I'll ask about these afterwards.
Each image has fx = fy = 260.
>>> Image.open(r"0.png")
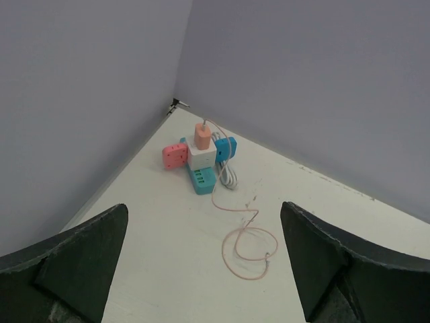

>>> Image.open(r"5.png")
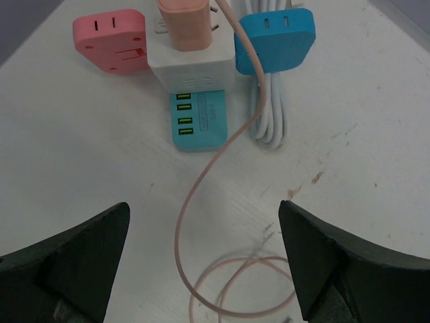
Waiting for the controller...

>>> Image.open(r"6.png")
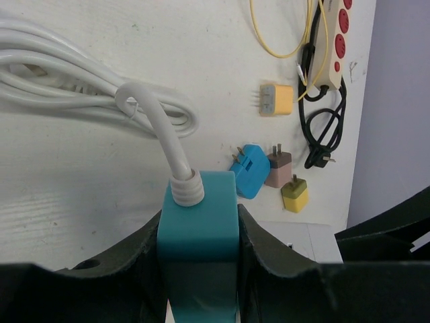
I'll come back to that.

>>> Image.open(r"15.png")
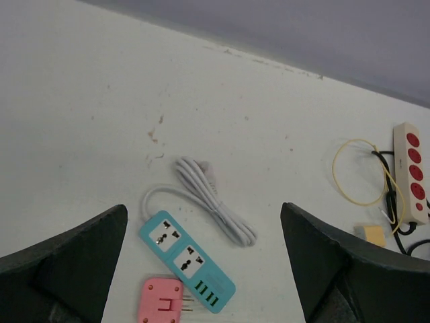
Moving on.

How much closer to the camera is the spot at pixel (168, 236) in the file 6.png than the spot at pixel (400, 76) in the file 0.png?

480 mm.

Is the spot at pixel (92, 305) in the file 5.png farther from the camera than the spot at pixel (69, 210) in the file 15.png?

No.

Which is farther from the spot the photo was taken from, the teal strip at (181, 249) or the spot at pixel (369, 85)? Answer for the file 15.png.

The spot at pixel (369, 85).

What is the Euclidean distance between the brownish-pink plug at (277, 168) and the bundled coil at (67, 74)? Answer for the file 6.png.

~276 mm.

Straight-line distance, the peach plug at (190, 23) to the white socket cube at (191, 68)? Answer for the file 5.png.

~38 mm.

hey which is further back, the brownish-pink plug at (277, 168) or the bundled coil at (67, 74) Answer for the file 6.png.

The brownish-pink plug.

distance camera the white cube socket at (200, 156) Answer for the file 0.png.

~584 mm.

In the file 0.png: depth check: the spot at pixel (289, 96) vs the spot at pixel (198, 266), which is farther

The spot at pixel (289, 96).

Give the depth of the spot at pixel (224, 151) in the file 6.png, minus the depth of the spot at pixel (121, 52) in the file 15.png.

-132 mm.

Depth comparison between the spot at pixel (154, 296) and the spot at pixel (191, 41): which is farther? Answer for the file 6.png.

The spot at pixel (191, 41).

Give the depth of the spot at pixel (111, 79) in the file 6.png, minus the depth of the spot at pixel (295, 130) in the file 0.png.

-560 mm.

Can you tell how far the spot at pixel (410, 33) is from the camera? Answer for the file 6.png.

~606 mm.

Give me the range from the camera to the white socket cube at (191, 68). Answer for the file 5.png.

~181 mm.

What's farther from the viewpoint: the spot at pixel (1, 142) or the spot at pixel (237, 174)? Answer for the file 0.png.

The spot at pixel (237, 174).

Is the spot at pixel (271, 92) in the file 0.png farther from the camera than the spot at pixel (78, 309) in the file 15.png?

Yes.

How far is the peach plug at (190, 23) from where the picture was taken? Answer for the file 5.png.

~145 mm.

